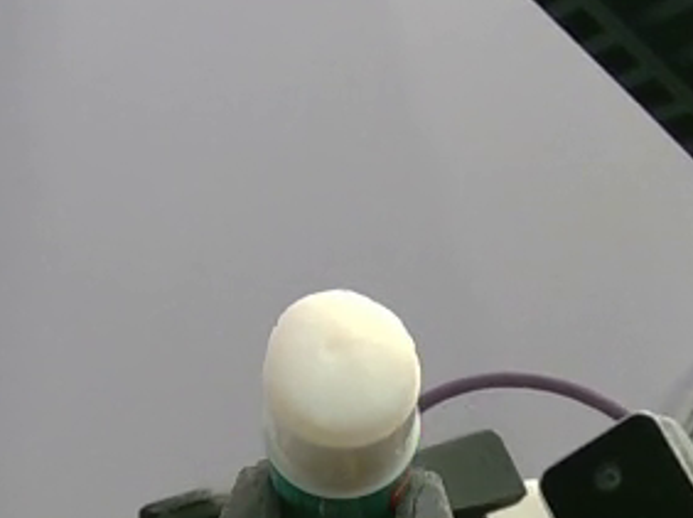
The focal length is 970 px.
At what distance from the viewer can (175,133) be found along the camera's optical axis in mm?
783

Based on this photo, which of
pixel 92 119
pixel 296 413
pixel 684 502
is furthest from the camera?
pixel 92 119

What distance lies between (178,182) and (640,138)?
0.423 metres

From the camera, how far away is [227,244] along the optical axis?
2.591ft

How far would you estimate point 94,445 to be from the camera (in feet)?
2.476

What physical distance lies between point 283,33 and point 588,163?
0.295 meters

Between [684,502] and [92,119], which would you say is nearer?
[684,502]

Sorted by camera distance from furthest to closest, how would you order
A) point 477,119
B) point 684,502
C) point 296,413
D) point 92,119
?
point 477,119, point 92,119, point 684,502, point 296,413

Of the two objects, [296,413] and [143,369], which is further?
[143,369]

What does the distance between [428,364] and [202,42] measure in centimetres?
32.2

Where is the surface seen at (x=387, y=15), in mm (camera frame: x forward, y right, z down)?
(834, 35, -202)

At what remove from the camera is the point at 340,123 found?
82.0 centimetres

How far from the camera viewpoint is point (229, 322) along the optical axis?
787 millimetres

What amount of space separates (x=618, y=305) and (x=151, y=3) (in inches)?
18.87

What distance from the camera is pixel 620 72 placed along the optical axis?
2949 millimetres

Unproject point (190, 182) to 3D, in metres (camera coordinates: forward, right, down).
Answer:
(0.784, -0.123, -0.059)

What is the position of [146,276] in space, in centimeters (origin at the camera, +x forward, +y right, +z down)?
(77.2, -15.7, 1.5)

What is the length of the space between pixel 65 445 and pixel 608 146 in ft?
1.768

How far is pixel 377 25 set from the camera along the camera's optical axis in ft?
2.730

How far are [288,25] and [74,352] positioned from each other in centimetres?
31.4

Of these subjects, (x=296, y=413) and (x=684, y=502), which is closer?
(x=296, y=413)

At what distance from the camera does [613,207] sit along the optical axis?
0.885m

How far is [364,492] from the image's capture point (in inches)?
4.58
